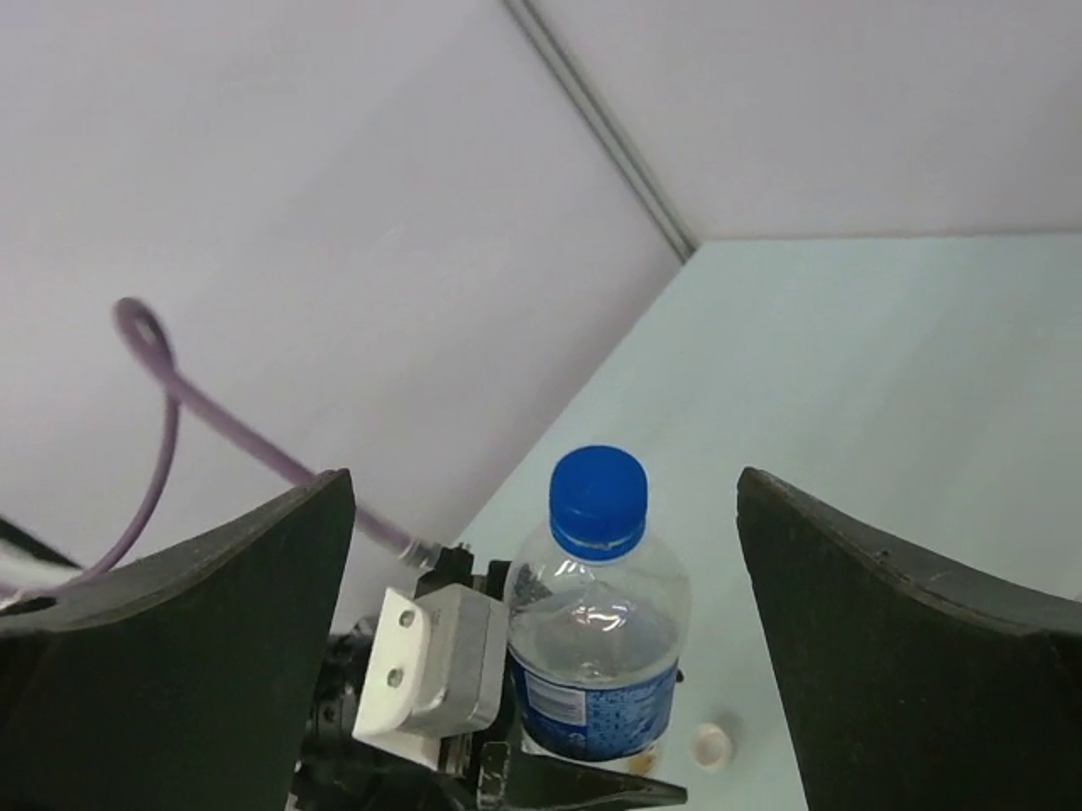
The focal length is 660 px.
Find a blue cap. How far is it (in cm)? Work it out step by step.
Location: (599, 482)
Opposite edges: (598, 446), (598, 561)
Size in the image = 561 − 446 = 115 px
Real size ≈ 3.6 cm
Depth = focal length × real size ÷ size in the image = 660 × 3.6 ÷ 115 = 20.7 cm
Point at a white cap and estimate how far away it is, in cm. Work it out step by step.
Location: (712, 744)
Opposite edges: (692, 747), (734, 747)
Size in the image = 734 − 692 = 42 px
Real size ≈ 3.2 cm
Depth = focal length × real size ÷ size in the image = 660 × 3.2 ÷ 42 = 50.3 cm
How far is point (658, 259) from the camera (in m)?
1.029
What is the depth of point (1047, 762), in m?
0.060
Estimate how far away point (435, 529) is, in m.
0.939
